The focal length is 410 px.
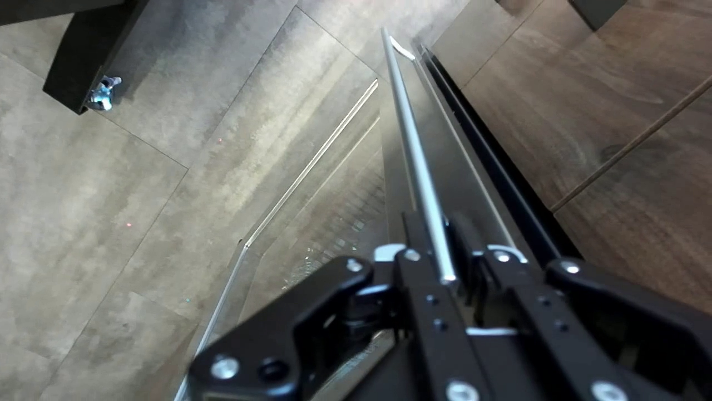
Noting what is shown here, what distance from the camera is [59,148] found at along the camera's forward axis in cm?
96.6

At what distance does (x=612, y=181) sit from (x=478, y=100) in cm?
23.6

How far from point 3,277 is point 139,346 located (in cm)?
42.6

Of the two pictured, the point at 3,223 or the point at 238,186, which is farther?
the point at 3,223

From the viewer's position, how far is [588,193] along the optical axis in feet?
0.78

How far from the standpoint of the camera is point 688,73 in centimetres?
23.0

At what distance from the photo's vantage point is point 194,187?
101.2cm

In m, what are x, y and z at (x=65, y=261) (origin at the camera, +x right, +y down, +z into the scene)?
(-0.820, 0.166, 1.141)

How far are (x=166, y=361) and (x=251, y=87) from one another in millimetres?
990

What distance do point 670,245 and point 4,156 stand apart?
1.28 m

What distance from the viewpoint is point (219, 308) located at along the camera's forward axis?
0.74m

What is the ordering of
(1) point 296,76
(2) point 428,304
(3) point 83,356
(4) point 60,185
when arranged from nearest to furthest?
(2) point 428,304 < (1) point 296,76 < (4) point 60,185 < (3) point 83,356

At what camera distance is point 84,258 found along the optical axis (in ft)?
3.72

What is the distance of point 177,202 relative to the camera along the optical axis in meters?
1.04

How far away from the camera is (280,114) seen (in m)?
0.92

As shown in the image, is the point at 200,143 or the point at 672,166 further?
the point at 200,143

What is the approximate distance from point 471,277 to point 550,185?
15.7 centimetres

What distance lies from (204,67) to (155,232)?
477 mm

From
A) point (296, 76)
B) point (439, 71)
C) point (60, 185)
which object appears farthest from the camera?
point (60, 185)

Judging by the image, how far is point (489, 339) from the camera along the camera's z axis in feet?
0.31

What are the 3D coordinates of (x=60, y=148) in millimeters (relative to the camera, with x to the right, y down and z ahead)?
(-705, -126, 966)

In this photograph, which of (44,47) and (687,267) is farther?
(44,47)

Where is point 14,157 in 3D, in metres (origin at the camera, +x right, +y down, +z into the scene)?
(-0.826, -0.107, 0.981)
